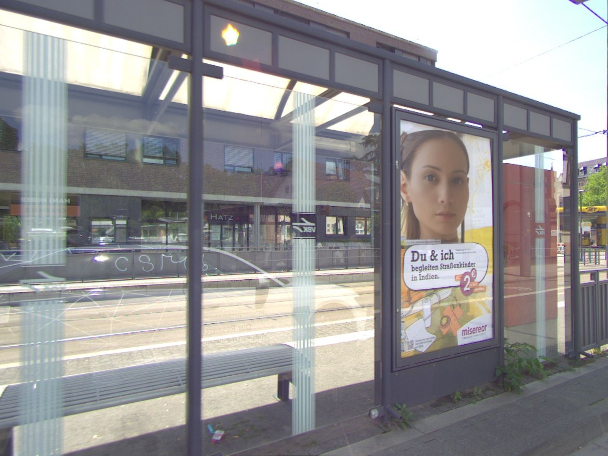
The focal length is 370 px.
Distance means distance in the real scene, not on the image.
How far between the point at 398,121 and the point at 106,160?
20.9m

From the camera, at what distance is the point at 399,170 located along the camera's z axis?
2.83 metres

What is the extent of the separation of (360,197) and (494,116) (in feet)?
84.3

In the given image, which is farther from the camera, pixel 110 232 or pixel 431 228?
pixel 110 232

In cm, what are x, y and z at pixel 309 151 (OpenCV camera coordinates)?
(3, -48, 244)

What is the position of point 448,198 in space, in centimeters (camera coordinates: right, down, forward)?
(118, -23, 309)

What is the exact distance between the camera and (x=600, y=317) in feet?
15.0

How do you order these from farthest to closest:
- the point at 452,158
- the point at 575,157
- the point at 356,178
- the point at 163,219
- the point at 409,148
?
the point at 356,178 → the point at 163,219 → the point at 575,157 → the point at 452,158 → the point at 409,148

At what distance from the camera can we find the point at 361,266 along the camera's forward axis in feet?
49.2

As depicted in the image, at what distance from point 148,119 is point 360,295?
7743mm

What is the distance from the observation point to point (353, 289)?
11.2 metres

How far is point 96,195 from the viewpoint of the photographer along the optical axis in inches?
785

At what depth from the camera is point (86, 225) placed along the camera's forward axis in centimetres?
1987

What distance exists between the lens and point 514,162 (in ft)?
12.2

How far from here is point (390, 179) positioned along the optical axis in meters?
2.74

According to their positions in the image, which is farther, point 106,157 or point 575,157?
point 106,157

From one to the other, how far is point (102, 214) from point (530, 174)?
69.8 ft

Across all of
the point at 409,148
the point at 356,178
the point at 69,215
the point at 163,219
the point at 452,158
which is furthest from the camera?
the point at 69,215

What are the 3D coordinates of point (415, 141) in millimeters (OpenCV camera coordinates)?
(848, -632, 2873)

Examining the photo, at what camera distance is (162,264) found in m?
12.5

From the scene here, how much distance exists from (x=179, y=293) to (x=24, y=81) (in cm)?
915

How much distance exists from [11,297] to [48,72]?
30.4 ft

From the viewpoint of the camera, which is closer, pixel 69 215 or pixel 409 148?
pixel 409 148
